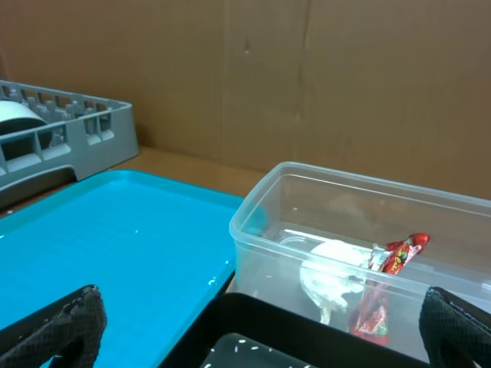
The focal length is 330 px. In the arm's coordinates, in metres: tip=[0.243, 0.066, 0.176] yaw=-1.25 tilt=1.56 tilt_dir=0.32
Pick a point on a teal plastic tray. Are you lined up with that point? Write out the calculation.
Teal plastic tray: at (126, 234)
Where the gripper would land if it went straight down: below the picture
Offset right in the picture ≈ -0.163 m
Offset up in the picture ≈ 0.289 m
Picture right, in the arm's axes = (cos(yaw), sin(yaw)) = (cos(-1.25), sin(-1.25)) = (0.315, -0.949)
Picture up, in the arm's axes = (-sin(yaw), cos(yaw)) = (0.949, 0.315)
Move = offset right × picture right + offset up × picture up = -0.163 × (0.315, -0.949) + 0.289 × (0.949, 0.315) = (0.223, 0.246) m
New position = tip + move = (0.243, 0.066) + (0.223, 0.246) = (0.466, 0.312) m
Distance to move = √(0.223² + 0.246²) = 0.332 m
Lined up (within 0.02 m)? 0.332 ≥ 0.02, so no
